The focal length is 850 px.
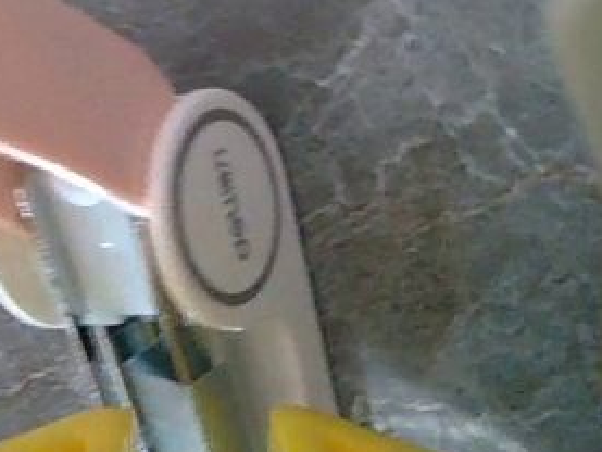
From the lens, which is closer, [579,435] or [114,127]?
[114,127]

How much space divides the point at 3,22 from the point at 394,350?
61 mm

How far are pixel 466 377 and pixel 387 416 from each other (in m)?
0.01

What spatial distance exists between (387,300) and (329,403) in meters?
0.02

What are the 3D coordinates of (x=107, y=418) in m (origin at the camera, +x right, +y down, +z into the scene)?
(-0.020, 0.019, 0.087)

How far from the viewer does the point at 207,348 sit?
9.4 cm

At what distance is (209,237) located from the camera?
3.42 inches

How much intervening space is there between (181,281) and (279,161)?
0.02m

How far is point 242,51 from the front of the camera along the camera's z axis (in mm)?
100

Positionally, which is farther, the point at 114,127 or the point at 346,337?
the point at 346,337

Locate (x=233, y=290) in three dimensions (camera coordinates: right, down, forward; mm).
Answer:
(-7, 7, 91)

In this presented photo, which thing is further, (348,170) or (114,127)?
(348,170)

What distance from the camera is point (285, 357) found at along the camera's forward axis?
0.333 feet

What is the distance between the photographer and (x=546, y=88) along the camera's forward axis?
8.8cm

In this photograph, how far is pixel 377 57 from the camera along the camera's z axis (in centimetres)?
9.4

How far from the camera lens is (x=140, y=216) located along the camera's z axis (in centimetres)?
8.2

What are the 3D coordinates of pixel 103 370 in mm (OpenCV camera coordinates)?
(-23, 17, 101)

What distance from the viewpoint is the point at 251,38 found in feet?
0.33

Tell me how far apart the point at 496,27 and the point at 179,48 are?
39 millimetres

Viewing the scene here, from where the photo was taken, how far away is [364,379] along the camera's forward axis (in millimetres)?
109

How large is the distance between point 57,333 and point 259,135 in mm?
55
